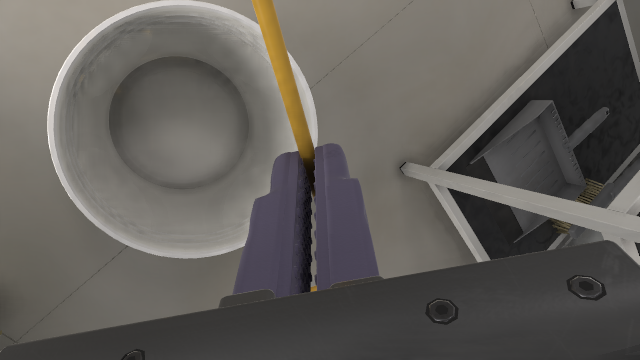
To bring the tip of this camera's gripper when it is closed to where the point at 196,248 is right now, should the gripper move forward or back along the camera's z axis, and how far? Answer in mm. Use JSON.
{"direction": "forward", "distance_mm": 288}

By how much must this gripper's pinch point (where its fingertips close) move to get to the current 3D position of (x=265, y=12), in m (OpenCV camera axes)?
(-0.013, -0.045, -0.042)

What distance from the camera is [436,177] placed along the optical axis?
0.720 meters

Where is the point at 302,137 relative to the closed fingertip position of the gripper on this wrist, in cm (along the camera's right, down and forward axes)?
(-0.3, -1.1, -1.5)

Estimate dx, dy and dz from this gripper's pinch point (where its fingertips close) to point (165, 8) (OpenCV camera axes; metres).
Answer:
(-0.149, -0.165, 0.223)

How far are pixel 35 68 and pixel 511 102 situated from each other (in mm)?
840

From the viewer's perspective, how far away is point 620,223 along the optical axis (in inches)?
17.34

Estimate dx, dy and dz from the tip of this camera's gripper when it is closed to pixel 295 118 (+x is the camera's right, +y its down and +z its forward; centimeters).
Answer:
(-0.6, -1.7, -2.0)

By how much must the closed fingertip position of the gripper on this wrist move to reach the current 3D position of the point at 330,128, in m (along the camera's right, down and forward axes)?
(0.023, -0.097, 0.595)

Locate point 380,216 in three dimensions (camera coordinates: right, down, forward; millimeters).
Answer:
(132, 80, 834)

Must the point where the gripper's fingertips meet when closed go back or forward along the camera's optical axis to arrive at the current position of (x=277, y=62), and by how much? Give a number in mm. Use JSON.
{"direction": "back", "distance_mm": 32}

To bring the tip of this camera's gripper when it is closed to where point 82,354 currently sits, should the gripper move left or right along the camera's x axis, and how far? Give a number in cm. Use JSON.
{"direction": "left", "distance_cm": 3.8}

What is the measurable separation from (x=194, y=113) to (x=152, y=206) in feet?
0.615

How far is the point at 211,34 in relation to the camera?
18.55 inches

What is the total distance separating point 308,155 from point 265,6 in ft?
0.176

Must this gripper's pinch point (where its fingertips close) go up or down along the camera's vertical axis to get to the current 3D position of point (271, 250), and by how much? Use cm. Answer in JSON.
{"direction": "down", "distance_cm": 2.2}

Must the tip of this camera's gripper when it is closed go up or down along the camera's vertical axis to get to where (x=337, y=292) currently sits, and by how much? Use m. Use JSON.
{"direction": "down", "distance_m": 0.023}

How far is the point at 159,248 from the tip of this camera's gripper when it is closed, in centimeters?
32.5

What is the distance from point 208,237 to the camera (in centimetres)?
47.0

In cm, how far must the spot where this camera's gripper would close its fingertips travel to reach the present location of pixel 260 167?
44.2
